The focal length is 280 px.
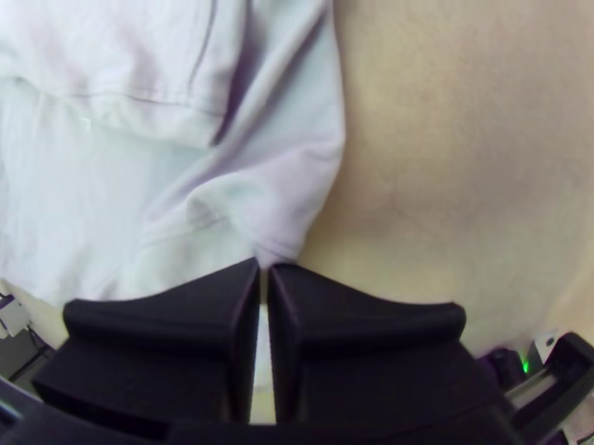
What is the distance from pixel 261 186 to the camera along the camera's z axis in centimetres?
10.3

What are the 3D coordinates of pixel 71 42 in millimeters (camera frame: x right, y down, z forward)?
(-110, -86, 84)

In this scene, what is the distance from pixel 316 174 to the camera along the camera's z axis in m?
0.103

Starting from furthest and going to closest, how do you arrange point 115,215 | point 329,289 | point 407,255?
point 115,215
point 407,255
point 329,289

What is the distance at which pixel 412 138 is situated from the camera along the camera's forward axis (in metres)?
0.099

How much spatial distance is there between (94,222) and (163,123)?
10.9 cm

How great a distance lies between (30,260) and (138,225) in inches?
8.42

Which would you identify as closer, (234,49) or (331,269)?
(234,49)

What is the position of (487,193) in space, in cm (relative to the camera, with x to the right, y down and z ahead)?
(8.2, -1.0, 10.1)

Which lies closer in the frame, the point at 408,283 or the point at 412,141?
the point at 412,141

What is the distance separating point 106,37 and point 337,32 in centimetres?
10.0

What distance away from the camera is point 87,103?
96 mm

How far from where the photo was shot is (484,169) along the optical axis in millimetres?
97

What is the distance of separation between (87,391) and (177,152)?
10.9 centimetres

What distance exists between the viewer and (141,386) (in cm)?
3.1

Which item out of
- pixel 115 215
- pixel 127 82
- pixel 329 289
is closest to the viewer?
pixel 329 289

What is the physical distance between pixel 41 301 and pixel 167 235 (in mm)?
320

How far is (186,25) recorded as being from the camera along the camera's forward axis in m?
0.080

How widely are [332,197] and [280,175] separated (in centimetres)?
2.5

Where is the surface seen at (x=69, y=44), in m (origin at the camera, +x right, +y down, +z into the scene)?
(-0.111, -0.085, 0.084)

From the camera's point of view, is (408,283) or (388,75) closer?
(388,75)

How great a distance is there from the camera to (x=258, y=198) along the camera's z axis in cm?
10.5

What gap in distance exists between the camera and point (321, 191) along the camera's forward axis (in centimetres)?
10.7
